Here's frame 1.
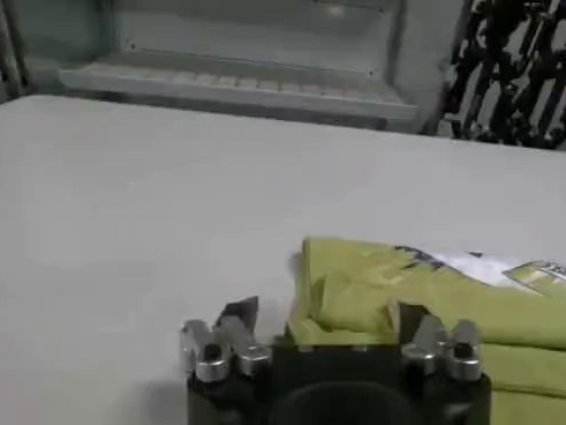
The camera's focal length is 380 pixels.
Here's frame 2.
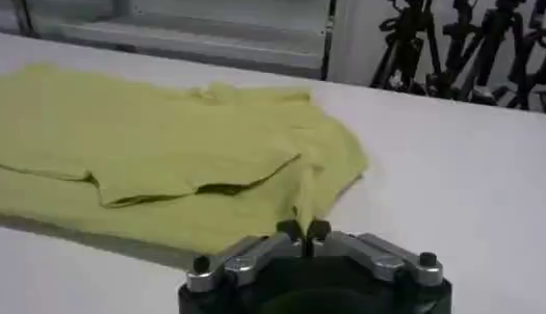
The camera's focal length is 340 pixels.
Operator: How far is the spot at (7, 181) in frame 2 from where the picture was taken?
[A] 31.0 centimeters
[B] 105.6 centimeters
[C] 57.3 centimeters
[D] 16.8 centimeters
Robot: [A] 31.0 centimeters
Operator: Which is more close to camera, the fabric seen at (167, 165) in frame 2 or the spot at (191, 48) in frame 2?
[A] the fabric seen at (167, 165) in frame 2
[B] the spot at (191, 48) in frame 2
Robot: [A] the fabric seen at (167, 165) in frame 2
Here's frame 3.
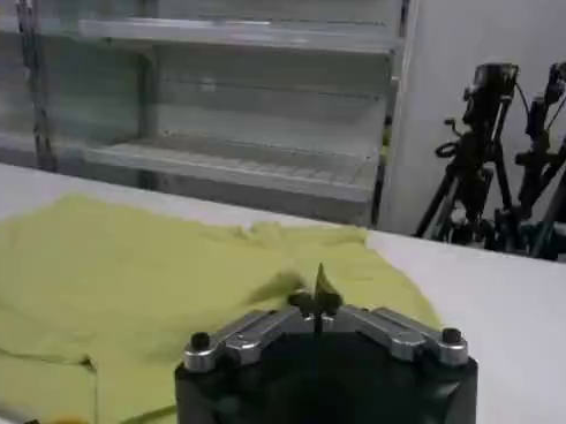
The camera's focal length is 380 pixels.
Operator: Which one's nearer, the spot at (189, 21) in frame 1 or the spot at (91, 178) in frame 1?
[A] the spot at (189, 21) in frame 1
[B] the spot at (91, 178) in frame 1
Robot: [B] the spot at (91, 178) in frame 1
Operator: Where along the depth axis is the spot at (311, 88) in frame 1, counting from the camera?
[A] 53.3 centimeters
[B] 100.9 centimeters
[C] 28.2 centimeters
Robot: [B] 100.9 centimeters
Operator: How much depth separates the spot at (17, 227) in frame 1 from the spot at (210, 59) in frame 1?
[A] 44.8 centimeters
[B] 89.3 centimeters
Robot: [B] 89.3 centimeters
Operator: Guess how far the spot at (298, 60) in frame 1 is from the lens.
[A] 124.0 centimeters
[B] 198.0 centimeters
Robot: [A] 124.0 centimeters
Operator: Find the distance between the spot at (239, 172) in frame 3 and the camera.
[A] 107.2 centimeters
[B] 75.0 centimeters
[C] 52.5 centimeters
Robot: [A] 107.2 centimeters
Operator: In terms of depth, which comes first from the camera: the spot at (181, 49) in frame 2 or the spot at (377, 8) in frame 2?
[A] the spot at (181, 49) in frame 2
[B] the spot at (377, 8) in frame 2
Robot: [A] the spot at (181, 49) in frame 2
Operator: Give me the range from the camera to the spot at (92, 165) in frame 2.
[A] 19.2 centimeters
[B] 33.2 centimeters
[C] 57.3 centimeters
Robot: [B] 33.2 centimeters
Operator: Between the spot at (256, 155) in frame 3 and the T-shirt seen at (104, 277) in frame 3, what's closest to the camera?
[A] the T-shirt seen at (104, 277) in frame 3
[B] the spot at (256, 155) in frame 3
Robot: [A] the T-shirt seen at (104, 277) in frame 3
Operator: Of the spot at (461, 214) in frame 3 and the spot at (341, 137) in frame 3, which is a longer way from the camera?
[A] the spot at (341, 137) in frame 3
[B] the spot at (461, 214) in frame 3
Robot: [A] the spot at (341, 137) in frame 3
